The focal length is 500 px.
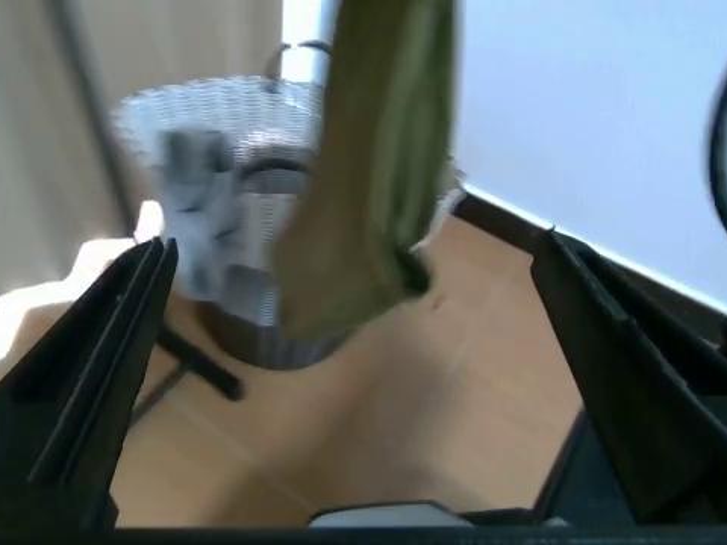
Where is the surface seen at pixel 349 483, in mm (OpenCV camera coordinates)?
(-28, 375, 878)

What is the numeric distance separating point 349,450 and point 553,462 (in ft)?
1.308

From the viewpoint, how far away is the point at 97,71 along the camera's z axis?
84.2 cm

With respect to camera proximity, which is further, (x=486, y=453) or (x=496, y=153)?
(x=496, y=153)

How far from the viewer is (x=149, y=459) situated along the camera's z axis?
2.734 ft

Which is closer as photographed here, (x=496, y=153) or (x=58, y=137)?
(x=58, y=137)

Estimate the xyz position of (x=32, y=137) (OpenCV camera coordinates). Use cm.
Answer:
(-56.5, -23.2, 78.9)

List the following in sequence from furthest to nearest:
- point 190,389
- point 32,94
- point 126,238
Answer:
point 126,238
point 190,389
point 32,94

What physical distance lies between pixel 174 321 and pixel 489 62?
89.2cm

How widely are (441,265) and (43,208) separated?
88.0 centimetres

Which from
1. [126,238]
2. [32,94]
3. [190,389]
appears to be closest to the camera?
[32,94]

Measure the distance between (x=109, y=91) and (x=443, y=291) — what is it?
0.826 meters

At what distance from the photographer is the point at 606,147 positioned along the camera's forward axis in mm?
1116

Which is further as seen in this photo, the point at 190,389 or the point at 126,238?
the point at 126,238

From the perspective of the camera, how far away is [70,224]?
3.124 ft

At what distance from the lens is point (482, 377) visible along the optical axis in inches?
41.91

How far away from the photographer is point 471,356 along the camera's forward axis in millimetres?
1095

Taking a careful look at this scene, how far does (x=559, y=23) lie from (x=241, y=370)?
3.056ft

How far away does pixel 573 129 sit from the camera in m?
1.127

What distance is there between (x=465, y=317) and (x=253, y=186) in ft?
2.267

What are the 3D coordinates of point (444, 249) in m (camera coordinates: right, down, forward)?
(0.200, -0.061, 1.284)

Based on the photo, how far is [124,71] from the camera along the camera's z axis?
893mm

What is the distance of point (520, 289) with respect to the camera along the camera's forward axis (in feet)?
4.074
